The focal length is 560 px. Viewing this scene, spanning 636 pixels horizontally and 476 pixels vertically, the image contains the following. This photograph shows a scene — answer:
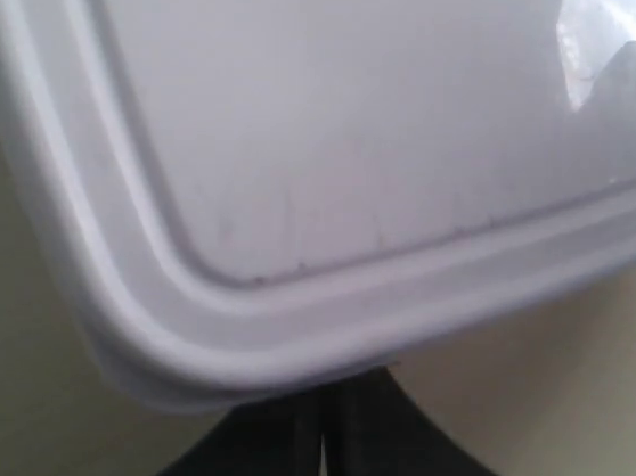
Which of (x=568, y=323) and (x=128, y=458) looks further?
(x=568, y=323)

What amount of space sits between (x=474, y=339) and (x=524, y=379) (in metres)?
0.023

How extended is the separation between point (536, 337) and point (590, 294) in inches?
1.08

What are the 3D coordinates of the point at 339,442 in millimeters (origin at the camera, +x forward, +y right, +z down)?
(81, 3, 29)

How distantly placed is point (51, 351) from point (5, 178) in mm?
40

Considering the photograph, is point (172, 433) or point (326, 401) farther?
point (172, 433)

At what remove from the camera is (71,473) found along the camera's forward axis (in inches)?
5.16

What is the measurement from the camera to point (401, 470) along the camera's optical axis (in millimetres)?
66

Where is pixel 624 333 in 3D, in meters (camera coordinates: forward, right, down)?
(0.197, 0.106, 0.033)

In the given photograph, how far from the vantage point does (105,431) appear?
134mm

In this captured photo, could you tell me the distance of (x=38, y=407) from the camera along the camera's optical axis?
0.422 feet

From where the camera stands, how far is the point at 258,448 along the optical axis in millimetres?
71

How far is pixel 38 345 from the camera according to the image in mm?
129

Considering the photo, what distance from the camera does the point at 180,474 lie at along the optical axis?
6.4cm

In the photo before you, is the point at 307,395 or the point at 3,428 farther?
the point at 3,428

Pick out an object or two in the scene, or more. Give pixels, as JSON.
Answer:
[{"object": "container", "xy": [336, 130]}]

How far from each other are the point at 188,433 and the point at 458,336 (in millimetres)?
81

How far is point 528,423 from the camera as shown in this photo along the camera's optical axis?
0.591ft
